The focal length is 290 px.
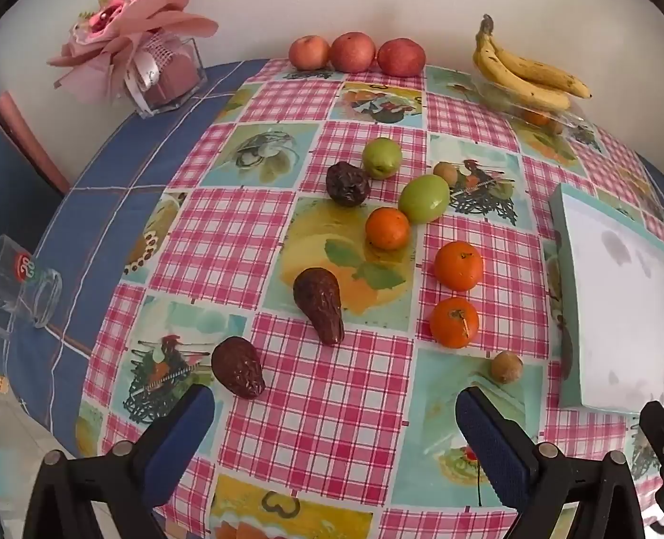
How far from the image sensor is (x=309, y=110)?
344 millimetres

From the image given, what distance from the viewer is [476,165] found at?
28.5 centimetres

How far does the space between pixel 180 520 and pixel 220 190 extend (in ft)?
1.037

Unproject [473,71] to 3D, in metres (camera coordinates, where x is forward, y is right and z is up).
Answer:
(0.333, 0.213, 0.312)

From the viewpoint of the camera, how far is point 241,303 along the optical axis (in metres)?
0.227

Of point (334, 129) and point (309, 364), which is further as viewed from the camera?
point (334, 129)

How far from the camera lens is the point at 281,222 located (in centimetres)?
26.2

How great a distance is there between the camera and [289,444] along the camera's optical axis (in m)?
0.171

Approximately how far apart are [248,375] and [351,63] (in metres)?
0.461

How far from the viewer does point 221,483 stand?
156 mm

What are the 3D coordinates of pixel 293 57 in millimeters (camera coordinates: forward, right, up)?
(398, -64, 366)

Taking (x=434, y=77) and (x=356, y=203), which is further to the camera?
(x=434, y=77)

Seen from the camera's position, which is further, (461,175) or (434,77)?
(434,77)

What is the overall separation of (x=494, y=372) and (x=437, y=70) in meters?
0.499

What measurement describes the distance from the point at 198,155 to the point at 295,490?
376mm

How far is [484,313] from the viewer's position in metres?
0.208

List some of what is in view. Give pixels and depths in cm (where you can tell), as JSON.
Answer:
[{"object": "small brown fruit", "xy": [506, 367], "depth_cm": 17.0}, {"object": "glass mug", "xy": [20, 283]}, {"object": "pink bouquet", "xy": [138, 39]}, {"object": "dark fruit", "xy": [238, 368], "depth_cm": 17.7}]

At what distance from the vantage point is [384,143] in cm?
25.7
